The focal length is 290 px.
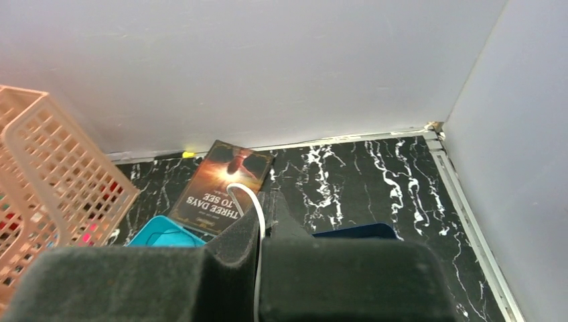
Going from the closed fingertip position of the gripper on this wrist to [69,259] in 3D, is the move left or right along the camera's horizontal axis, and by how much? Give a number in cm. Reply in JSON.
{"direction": "left", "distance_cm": 1.6}

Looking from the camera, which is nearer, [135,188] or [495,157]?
[495,157]

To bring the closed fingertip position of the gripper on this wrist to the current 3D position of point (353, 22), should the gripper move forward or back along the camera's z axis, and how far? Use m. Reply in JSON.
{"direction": "forward", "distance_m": 0.316}

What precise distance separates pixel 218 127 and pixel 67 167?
0.29m

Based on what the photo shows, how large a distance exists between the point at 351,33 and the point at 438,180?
33.3 cm

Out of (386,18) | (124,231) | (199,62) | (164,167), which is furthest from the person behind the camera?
(164,167)

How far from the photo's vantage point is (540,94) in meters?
0.39

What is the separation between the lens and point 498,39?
46.7cm

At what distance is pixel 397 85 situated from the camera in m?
0.57

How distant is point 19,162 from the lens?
39.4 cm

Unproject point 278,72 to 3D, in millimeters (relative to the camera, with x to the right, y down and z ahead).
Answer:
(-10, -169, 539)

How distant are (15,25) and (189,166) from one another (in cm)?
36.8

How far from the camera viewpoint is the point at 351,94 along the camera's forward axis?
0.58m

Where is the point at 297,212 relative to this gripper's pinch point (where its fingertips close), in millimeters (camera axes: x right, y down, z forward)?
(32, 78, 417)

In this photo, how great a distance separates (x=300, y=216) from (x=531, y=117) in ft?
1.29

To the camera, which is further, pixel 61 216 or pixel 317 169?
pixel 317 169

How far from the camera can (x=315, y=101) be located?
59.7cm

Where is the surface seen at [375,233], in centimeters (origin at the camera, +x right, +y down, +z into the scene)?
(15.9, 12.2, 50.7)

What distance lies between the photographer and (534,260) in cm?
42.5

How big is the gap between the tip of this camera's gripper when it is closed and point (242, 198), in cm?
44.7

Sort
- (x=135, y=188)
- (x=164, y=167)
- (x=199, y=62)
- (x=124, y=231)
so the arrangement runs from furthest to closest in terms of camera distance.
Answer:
(x=164, y=167), (x=135, y=188), (x=124, y=231), (x=199, y=62)

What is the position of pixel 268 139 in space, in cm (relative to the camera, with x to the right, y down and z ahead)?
(-3.6, -5.6, 67.6)

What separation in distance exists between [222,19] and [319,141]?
32.9cm

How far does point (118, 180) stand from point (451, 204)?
645mm

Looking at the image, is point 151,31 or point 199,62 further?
point 199,62

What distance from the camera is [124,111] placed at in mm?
602

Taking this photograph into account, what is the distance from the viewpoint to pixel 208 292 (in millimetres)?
43
